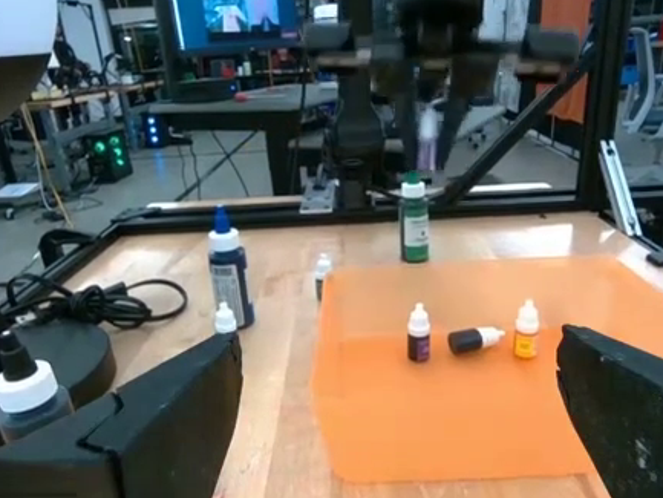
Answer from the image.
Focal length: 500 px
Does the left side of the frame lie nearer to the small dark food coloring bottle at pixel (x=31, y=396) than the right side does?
yes

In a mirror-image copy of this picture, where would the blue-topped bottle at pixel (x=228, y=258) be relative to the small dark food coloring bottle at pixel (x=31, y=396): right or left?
left

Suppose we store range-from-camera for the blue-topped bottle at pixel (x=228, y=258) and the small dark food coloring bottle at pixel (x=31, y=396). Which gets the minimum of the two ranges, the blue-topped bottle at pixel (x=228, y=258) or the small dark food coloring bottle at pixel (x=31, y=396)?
the small dark food coloring bottle

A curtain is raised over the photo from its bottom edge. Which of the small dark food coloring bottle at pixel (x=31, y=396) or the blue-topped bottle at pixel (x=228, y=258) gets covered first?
the small dark food coloring bottle

